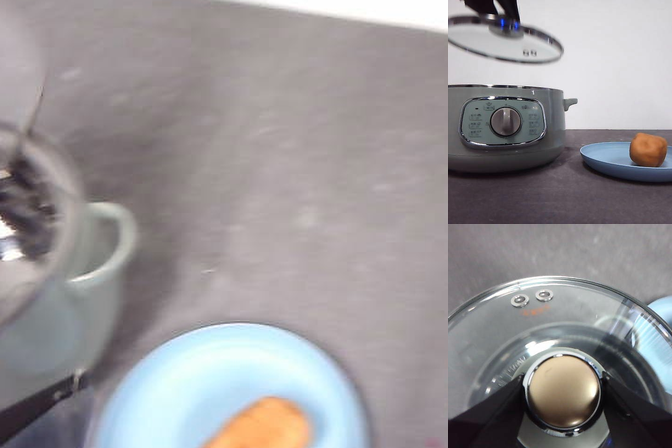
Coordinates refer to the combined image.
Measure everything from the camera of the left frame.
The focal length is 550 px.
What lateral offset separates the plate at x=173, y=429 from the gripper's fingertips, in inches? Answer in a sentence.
Measured sideways from the fingers, the position of the plate at x=173, y=429 is 3.2 inches to the left.
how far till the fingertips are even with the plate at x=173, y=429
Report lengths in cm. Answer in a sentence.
The approach-axis offset between the TCP and the plate at x=173, y=429 is 24.7 centimetres.
